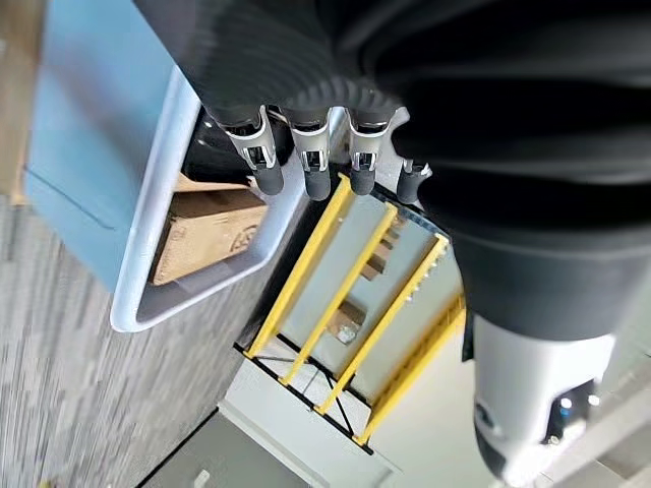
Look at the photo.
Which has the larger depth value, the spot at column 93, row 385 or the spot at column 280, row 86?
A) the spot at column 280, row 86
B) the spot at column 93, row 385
B)
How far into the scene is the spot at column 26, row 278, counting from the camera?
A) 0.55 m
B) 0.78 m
B)
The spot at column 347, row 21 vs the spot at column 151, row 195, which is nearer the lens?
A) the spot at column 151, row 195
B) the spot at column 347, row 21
B)
